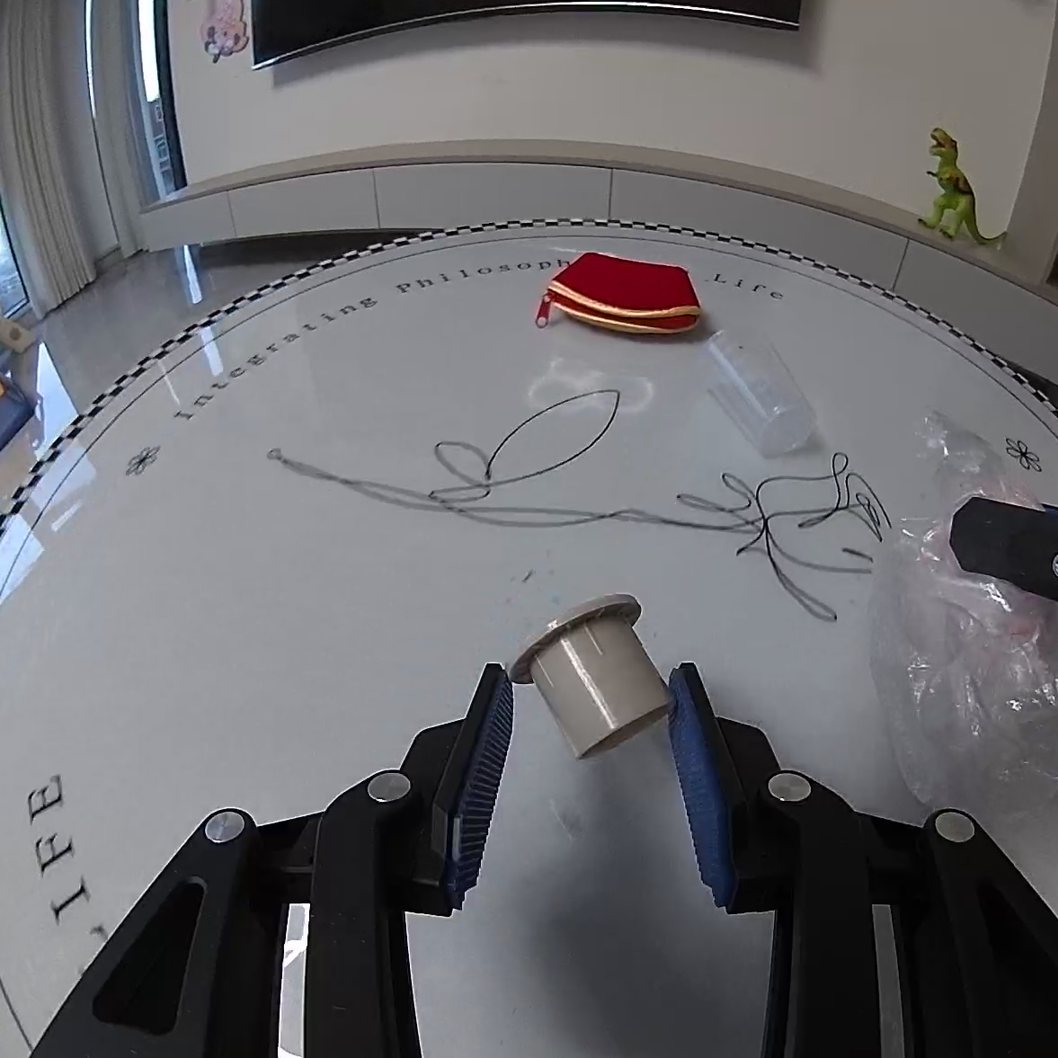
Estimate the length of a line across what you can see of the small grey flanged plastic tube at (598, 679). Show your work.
Actual size ~ 2.7 cm
Endpoints: (561, 618), (632, 735)
Apparent size = sqrt((632 - 561)**2 + (735 - 618)**2) = 137 px
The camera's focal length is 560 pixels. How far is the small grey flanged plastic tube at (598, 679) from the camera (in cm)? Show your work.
Distance = focal length * actual size / apparent size = 560 * 2.7 / 137 = 11.0 cm
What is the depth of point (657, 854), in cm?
13.5
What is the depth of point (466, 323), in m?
0.314
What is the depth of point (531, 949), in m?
0.116
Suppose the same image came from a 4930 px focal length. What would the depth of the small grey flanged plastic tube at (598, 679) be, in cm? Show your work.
Distance = focal length * actual size / apparent size = 4930 * 2.7 / 137 = 97.2 cm
